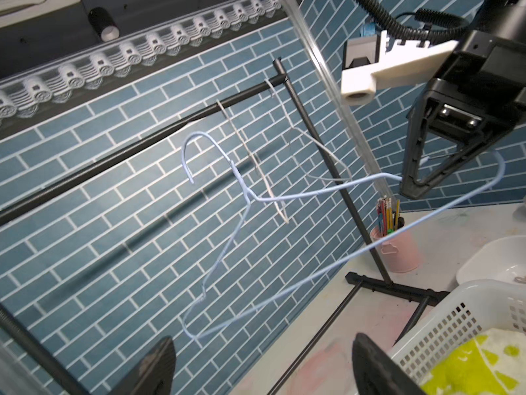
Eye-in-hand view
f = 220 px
> Looking at the image, how far left or right of the fingertips is the rack seen at (x=6, y=317)? Answer in mm. No need to be exact. Just the number. Count right as positive.
-343
> Would the rack seen at (x=6, y=317) remain out ahead of the end effector after it moves 90mm forward?
yes
